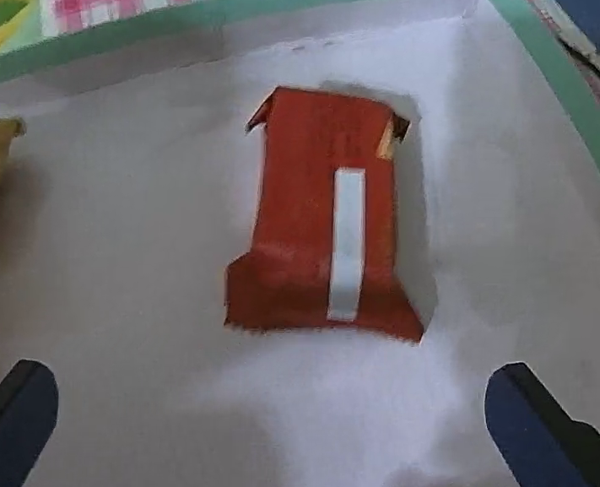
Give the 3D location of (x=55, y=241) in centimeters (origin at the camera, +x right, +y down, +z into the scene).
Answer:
(-8.6, 0.0, 16.9)

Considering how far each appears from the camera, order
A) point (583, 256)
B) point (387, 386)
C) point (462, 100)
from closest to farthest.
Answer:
point (387, 386) < point (583, 256) < point (462, 100)

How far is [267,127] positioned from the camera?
0.163 m

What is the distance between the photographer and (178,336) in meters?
0.160

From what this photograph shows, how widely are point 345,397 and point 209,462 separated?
1.82 inches

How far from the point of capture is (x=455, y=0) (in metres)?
0.208

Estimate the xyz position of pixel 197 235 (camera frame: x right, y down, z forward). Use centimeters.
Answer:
(-3.5, -0.3, 17.4)

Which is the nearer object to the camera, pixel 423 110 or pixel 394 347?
pixel 394 347

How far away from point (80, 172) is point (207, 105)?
0.055 metres

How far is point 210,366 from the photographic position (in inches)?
6.20

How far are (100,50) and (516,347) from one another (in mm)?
188

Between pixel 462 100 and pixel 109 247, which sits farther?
pixel 462 100

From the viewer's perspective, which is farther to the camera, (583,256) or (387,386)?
(583,256)

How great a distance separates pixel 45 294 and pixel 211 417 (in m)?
0.070

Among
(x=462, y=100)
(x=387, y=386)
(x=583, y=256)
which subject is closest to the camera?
(x=387, y=386)

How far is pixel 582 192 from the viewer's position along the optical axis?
0.186 metres

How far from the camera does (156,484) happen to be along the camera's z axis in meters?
0.142

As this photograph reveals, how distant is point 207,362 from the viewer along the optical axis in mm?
158

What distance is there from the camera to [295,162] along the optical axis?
0.157m

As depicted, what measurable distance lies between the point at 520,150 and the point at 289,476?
0.490ft

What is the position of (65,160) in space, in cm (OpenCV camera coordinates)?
(-8.9, -3.1, 18.1)

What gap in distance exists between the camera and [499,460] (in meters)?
0.151

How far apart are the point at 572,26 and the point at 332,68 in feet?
0.478
